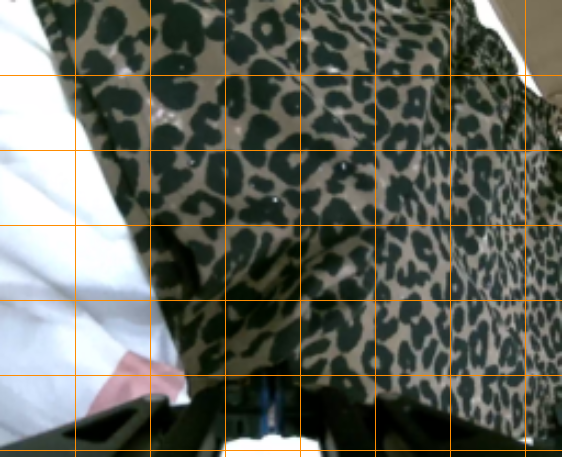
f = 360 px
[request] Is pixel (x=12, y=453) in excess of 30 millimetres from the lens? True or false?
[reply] true
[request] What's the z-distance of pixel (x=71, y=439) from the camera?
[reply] ~56 millimetres
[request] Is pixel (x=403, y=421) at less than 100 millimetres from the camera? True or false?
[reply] true
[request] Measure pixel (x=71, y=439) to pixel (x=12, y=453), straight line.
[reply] ~15 millimetres
